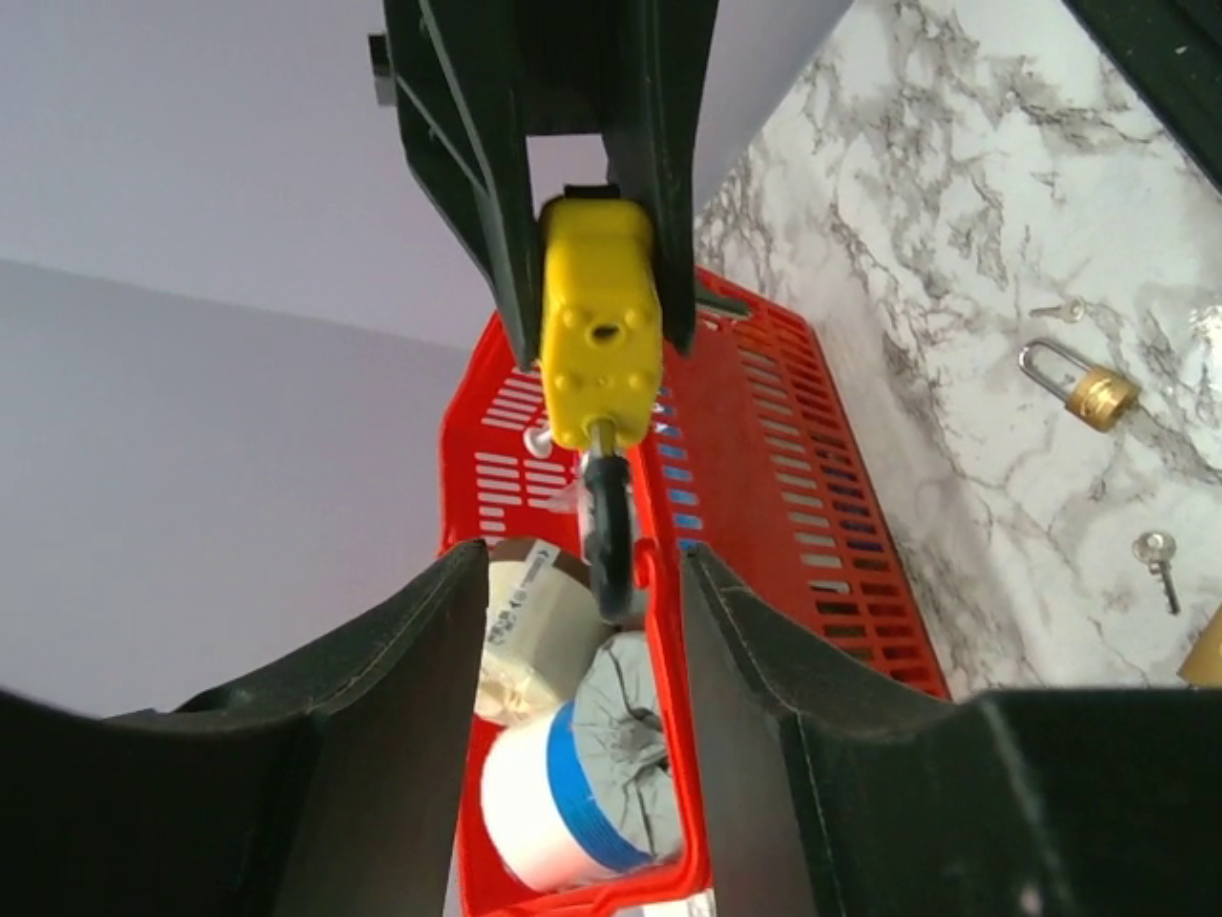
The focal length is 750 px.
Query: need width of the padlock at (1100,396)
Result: Looks like 1.0 in.
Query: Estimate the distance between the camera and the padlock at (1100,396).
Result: It's 16.3 in away.
